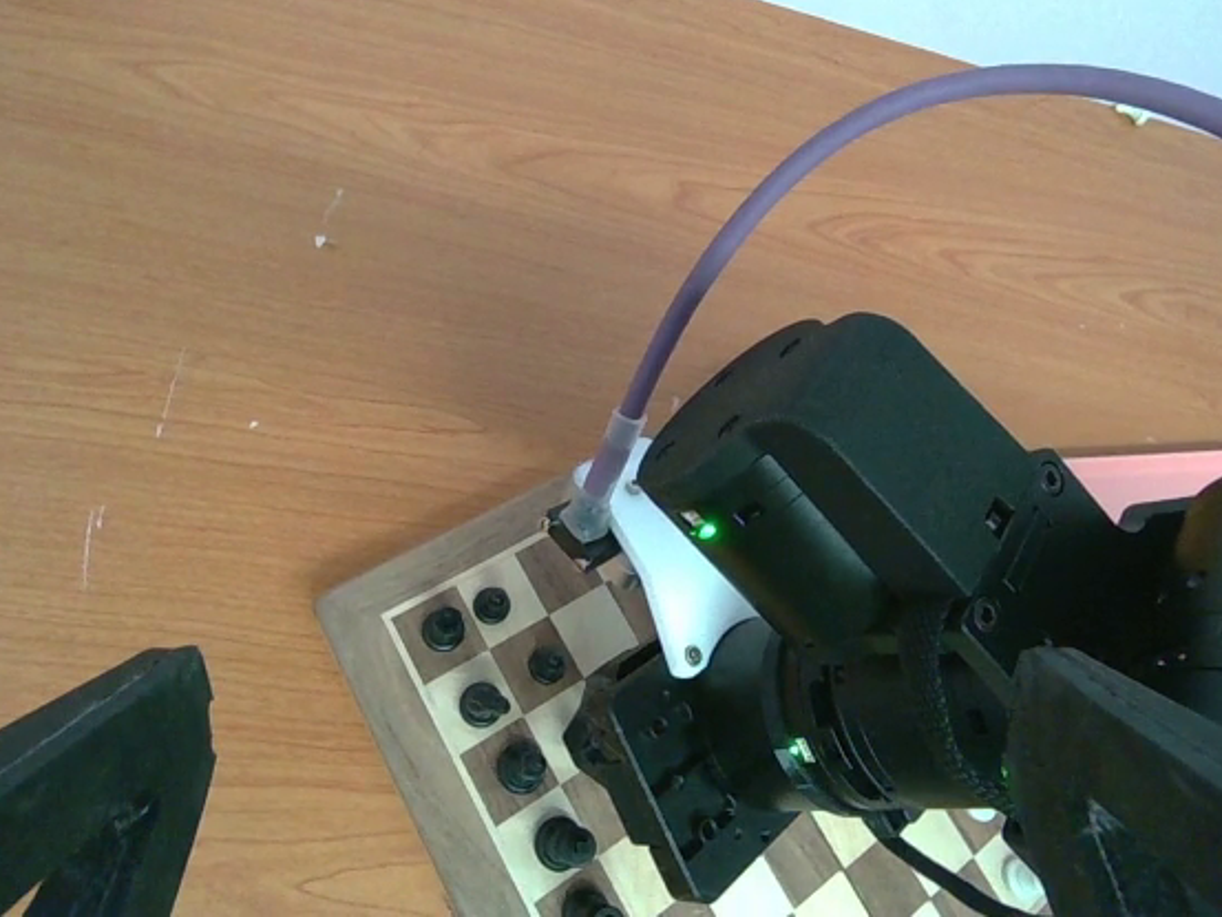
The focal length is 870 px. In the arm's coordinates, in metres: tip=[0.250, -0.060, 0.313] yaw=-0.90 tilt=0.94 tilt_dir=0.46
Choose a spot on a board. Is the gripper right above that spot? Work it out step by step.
Board: at (825, 867)
Spot straight below the gripper: (415, 793)
Error right in the picture ≈ 0.173 m
Error up in the picture ≈ -0.027 m
Picture right, in the arm's axes = (cos(yaw), sin(yaw)) = (cos(-0.90), sin(-0.90)) = (0.622, -0.783)
Picture up, in the arm's axes = (-sin(yaw), cos(yaw)) = (0.783, 0.622)
Move = error right * picture right + error up * picture up = 0.173 * (0.622, -0.783) + (-0.027) * (0.783, 0.622) = (0.086, -0.152) m
Target = tip + move = (0.250, -0.060) + (0.086, -0.152) = (0.336, -0.212) m
Length of the move = sqrt(0.086^2 + (-0.152)^2) = 0.175 m
Lined up (within 0.02 m)? 0.175 >= 0.02, so no
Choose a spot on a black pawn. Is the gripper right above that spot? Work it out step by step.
Black pawn: at (564, 845)
Spot straight below the gripper: (415, 793)
Error right in the picture ≈ 0.058 m
Error up in the picture ≈ -0.018 m
Picture right, in the arm's axes = (cos(yaw), sin(yaw)) = (cos(-0.90), sin(-0.90)) = (0.622, -0.783)
Picture up, in the arm's axes = (-sin(yaw), cos(yaw)) = (0.783, 0.622)
Move = error right * picture right + error up * picture up = 0.058 * (0.622, -0.783) + (-0.018) * (0.783, 0.622) = (0.022, -0.057) m
Target = tip + move = (0.250, -0.060) + (0.022, -0.057) = (0.272, -0.117) m
Length of the move = sqrt(0.022^2 + (-0.057)^2) = 0.061 m
Lined up (within 0.02 m)? 0.061 >= 0.02, so no
